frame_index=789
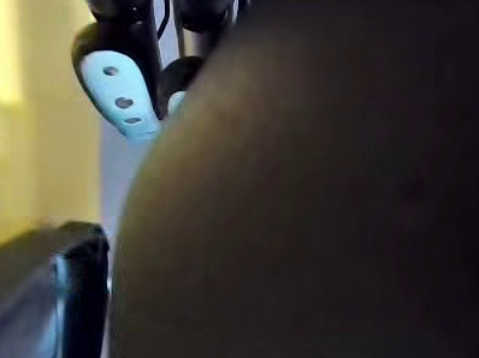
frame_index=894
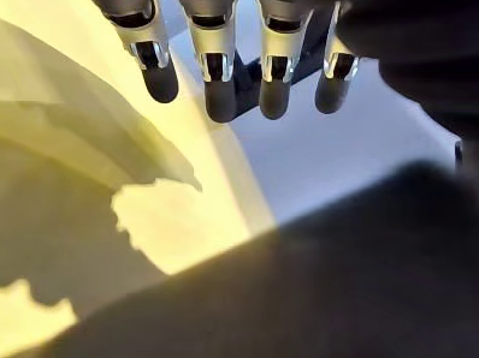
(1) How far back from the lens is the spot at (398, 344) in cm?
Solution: Approx. 6.9 cm.
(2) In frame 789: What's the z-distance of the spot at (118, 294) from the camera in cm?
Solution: Approx. 9.4 cm.
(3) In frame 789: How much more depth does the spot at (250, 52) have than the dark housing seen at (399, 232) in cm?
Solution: Approx. 2.1 cm.
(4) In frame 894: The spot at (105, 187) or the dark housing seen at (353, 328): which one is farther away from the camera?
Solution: The spot at (105, 187).
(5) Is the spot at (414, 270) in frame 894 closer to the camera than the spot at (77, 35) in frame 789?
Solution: Yes.
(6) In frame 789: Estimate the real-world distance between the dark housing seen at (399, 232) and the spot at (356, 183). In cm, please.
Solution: Approx. 1.2 cm.
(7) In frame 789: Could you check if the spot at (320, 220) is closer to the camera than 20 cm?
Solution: Yes.
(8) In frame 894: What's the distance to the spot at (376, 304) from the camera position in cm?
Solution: Approx. 7.7 cm.
